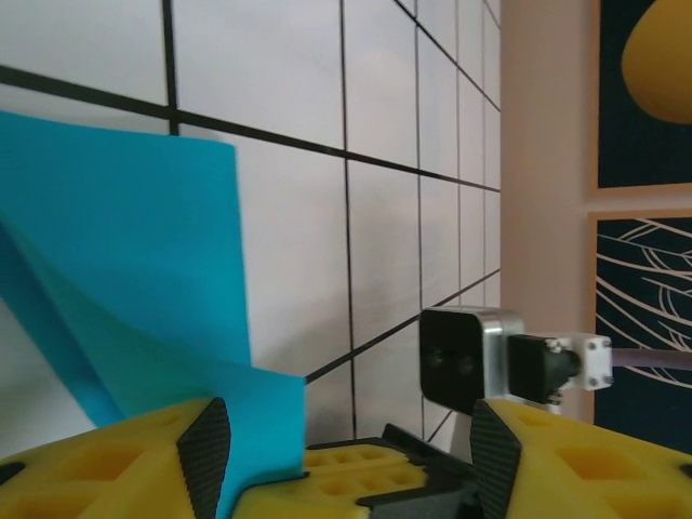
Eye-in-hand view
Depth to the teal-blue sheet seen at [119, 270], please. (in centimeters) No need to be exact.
11 cm.

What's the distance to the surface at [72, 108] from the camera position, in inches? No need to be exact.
4 in.

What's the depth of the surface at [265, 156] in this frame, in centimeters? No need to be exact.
16 cm.

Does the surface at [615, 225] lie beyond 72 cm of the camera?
No.

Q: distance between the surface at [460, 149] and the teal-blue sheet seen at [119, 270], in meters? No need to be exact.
0.33 m.

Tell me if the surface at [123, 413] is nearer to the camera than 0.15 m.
Yes.

